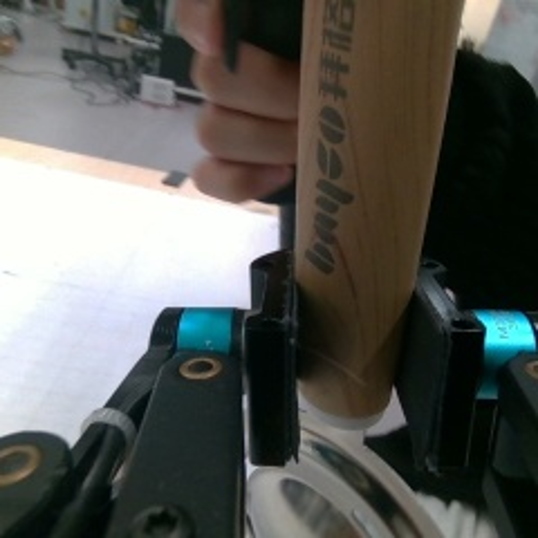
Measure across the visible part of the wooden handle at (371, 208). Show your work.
Real size ~ 2.2 cm
Opposite edges: (298, 197), (424, 217)
Size in pixels = sqrt((424 - 298)**2 + (217 - 197)**2) = 128 px
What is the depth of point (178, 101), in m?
3.300
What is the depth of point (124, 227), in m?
0.432
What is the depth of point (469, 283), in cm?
27.0
